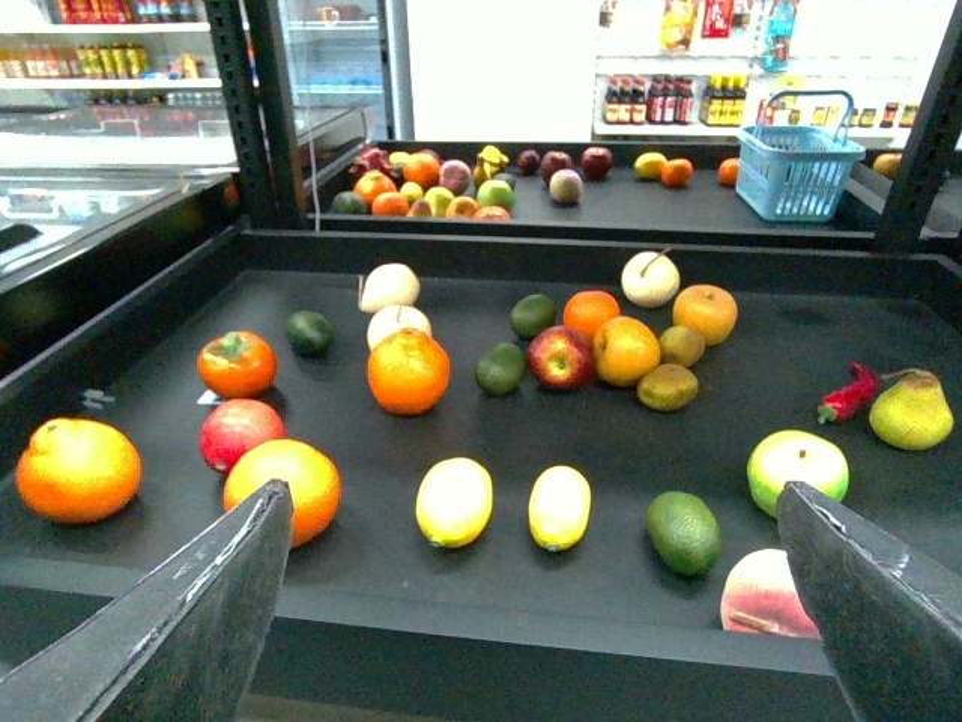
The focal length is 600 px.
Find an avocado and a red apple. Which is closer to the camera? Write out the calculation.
Avocado: pixel (683, 531), depth ≈ 49.6 cm
Red apple: pixel (241, 435), depth ≈ 59.1 cm
Compare the depths: 49.6 < 59.1
Closer to the camera: avocado
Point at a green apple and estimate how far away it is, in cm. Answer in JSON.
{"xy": [797, 467], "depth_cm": 54.3}
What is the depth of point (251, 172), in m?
1.26
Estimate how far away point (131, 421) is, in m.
0.69
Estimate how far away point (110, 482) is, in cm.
54.3
